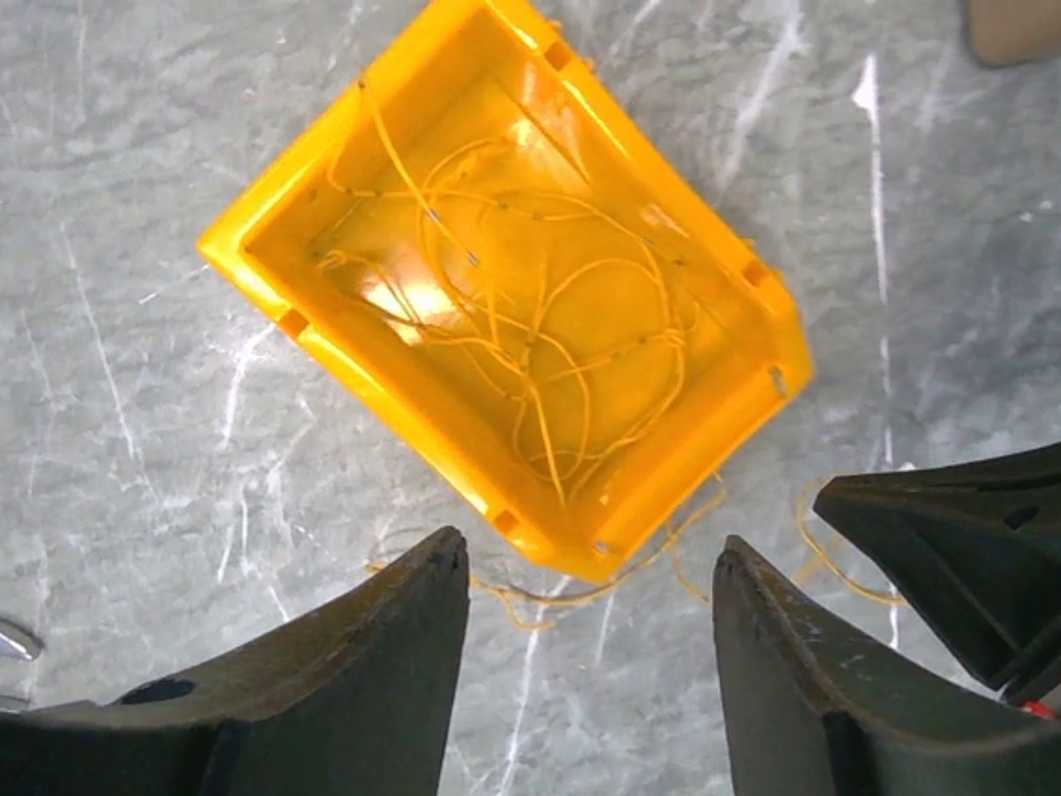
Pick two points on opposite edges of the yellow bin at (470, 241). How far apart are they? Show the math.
True span ~ 17.6 cm
Edge pixels: (337, 99), (712, 470)
Span in the image = sqrt((712 - 337)**2 + (470 - 99)**2) = 528 px
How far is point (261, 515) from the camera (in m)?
0.324
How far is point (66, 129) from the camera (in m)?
0.287
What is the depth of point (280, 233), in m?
0.248
